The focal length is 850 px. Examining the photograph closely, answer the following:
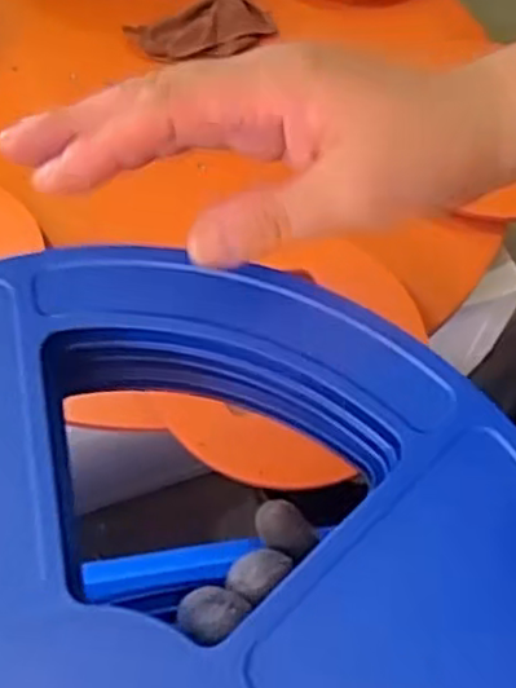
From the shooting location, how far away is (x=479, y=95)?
0.268 m

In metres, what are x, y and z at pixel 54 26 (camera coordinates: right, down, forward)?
(-0.273, -0.427, 1.082)

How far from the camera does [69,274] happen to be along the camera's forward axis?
0.957 feet

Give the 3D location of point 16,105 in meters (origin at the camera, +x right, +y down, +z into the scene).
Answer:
(-0.291, -0.289, 0.984)

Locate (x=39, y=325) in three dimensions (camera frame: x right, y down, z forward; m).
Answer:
(-0.074, -0.008, 0.286)

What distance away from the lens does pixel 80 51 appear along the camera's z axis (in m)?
1.072

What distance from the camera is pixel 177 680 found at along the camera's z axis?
0.840ft

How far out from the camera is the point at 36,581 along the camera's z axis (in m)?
0.266

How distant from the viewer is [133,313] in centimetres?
28.8

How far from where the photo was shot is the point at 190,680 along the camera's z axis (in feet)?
0.840

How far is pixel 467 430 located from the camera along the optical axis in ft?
0.912

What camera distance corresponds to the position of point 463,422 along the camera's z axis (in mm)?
278
